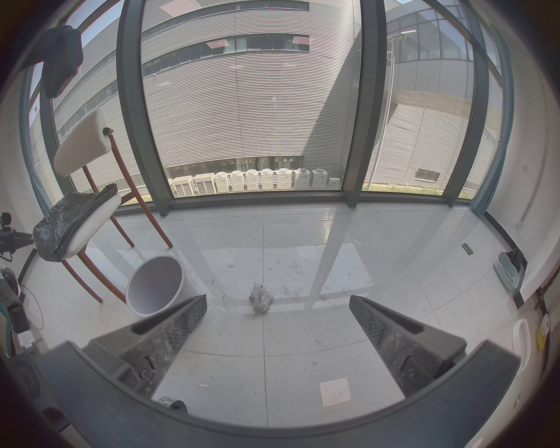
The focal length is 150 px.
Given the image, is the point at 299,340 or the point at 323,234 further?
the point at 323,234

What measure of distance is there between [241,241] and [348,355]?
0.674 m

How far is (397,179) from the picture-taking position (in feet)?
3.207

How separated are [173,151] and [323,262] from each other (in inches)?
42.26

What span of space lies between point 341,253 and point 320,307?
28.7 centimetres

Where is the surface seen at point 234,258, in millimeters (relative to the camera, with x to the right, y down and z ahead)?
(-216, 159, 688)

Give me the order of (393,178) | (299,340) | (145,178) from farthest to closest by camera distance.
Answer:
1. (393,178)
2. (145,178)
3. (299,340)

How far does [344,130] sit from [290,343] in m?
1.090

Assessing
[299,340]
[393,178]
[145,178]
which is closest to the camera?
[299,340]

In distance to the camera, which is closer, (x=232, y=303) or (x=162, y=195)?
(x=232, y=303)

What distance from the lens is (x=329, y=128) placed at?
0.771 metres

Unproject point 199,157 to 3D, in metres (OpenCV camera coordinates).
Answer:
(-0.498, -0.415, 0.816)

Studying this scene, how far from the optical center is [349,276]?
1.953ft

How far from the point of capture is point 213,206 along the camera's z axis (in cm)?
98.4

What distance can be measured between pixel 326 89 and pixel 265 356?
1228 mm

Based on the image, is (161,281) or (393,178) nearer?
(161,281)

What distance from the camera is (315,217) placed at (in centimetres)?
89.0

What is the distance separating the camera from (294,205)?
0.978 m

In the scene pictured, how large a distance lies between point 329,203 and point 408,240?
55.9 cm

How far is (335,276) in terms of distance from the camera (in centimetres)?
60.4

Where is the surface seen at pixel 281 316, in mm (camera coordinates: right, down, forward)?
(5, 333, 498)

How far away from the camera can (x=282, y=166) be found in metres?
0.906

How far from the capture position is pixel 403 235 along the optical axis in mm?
746
